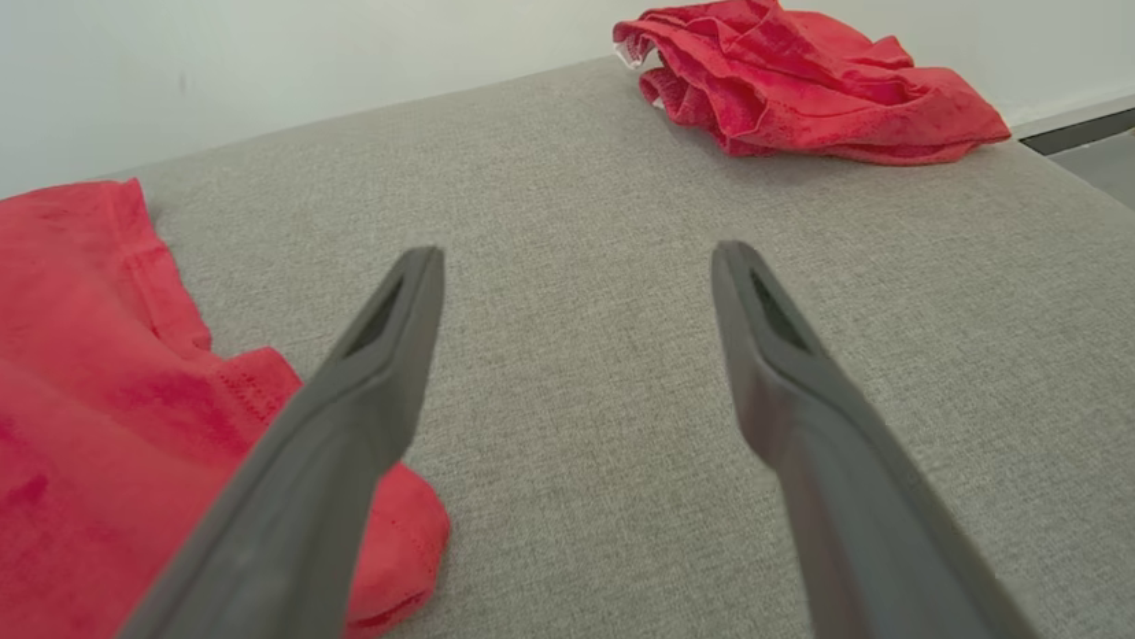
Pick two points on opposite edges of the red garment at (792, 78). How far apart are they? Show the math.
Real size: about 16.3 cm
Opposite edges: (649, 71), (971, 88)
Apparent size = sqrt((971 - 649)^2 + (88 - 71)^2) = 322 px
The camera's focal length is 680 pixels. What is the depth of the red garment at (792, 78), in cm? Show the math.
Distance = focal length * real size / apparent size = 680 * 16.3 / 322 = 34.4 cm
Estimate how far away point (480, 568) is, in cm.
18.5
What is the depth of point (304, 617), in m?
0.063
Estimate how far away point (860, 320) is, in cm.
24.3
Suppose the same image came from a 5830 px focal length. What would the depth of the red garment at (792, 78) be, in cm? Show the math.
Distance = focal length * real size / apparent size = 5830 * 16.3 / 322 = 295.1 cm
